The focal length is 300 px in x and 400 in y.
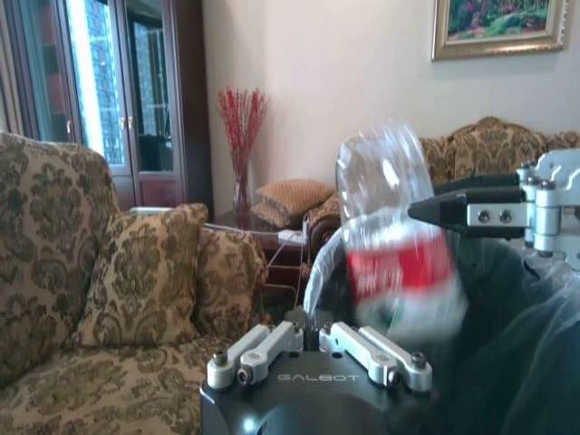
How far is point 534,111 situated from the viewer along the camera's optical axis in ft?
6.654

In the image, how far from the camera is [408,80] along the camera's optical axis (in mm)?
2188

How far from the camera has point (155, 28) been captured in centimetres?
216.9

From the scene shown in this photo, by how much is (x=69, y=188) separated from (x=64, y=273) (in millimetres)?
238

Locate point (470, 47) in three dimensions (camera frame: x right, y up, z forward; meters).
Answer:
(1.257, 0.904, 2.055)

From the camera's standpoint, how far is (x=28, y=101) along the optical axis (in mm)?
2571

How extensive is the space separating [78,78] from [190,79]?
97.5cm

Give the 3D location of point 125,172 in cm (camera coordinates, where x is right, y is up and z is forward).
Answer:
(-135.9, 28.2, 238.8)

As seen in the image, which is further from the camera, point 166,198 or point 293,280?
point 166,198

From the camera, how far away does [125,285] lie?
101.5 cm

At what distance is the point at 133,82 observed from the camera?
2.259m

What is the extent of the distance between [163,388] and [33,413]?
0.307 metres

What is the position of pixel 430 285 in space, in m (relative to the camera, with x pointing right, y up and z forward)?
(0.112, -0.041, 0.237)

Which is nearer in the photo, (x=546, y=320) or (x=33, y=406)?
(x=546, y=320)

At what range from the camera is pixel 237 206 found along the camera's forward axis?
2.396 meters

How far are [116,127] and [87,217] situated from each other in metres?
1.503

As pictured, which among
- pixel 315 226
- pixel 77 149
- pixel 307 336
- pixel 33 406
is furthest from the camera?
pixel 315 226

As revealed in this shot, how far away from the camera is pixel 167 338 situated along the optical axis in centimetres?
96.3

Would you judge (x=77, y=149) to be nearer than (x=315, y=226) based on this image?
Yes

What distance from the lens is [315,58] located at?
91.34 inches

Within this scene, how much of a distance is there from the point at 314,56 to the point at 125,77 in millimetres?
1465

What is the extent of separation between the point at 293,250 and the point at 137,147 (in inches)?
59.31

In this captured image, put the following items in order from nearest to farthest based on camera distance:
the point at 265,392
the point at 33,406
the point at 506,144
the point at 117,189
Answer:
the point at 265,392 → the point at 33,406 → the point at 506,144 → the point at 117,189
